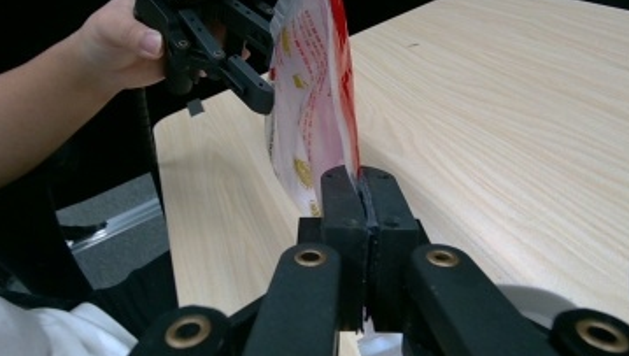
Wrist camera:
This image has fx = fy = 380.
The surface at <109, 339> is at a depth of 34 centimetres.
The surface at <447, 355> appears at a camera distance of 6 centimetres.
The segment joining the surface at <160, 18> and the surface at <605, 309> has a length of 34 centimetres.
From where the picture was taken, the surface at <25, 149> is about 37 centimetres away.
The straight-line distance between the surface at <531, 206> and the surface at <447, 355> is 28 centimetres.
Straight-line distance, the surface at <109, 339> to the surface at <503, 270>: 33 centimetres.
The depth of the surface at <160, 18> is 26 centimetres.
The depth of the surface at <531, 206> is 29 centimetres.
